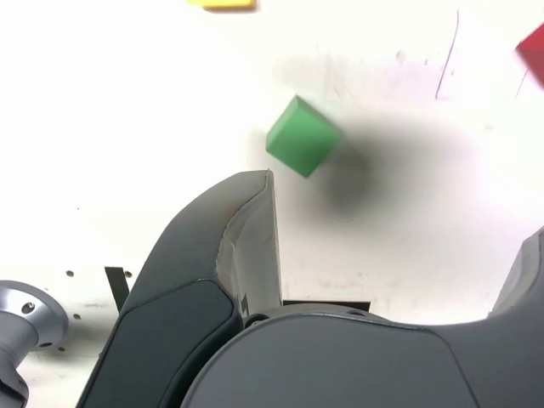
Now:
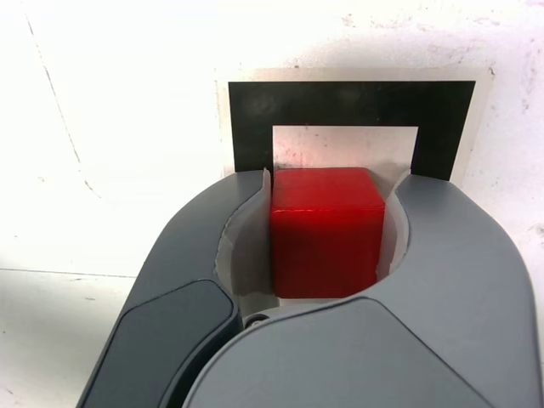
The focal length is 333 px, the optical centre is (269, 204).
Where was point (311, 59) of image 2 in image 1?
[313, 295]
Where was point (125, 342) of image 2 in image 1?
on the gripper
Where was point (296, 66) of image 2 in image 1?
[308, 297]
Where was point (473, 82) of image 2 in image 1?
[369, 302]
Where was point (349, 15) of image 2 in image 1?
[327, 285]
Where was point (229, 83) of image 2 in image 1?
[283, 300]
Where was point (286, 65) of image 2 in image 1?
[304, 296]
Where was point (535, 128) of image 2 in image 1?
[392, 314]
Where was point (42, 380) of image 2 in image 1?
out of view
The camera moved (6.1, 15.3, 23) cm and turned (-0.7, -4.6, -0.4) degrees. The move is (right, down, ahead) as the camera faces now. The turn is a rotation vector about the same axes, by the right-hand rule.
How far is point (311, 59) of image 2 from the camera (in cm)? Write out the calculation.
Same point in image 1: (313, 295)
Lens distortion: small
With the camera's turn undone = (313, 295) rotated by (0.7, 4.6, 0.4) degrees = (340, 292)
Parallax in y = 292 - 59 = 233 px
Pixels from centre = 292 - 204 = 88 px
Depth = (focal length * move down - pixels from centre * move ahead) / parallax = (333 * 15.3 - 88 * 23) / 233 = (5094.9 - 2024) / 233 = 3070.9 / 233 = 13.2 cm
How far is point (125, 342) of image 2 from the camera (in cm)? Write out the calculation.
Same point in image 1: it moves with the camera, so can't triangulate
Depth ~ 6.5 cm
